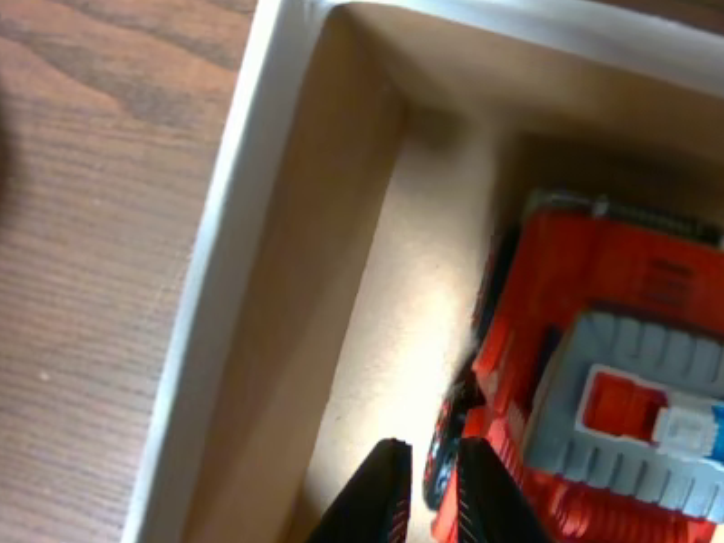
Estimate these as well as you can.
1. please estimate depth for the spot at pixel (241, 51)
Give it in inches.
6.5
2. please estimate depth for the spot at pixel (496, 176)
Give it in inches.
6.1
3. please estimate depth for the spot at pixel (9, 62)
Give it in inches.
7.1
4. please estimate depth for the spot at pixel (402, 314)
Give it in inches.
6.5
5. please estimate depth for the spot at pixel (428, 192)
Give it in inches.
6.2
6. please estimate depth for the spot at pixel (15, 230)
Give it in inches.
7.3
